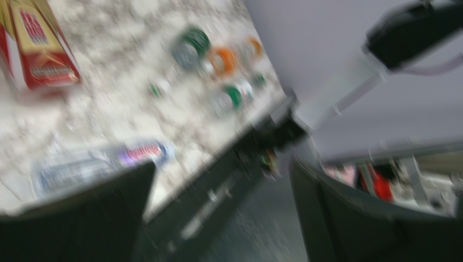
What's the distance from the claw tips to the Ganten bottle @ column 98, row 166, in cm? From the end effector fingertips to the Ganten bottle @ column 98, row 166 it is 24.0 cm.
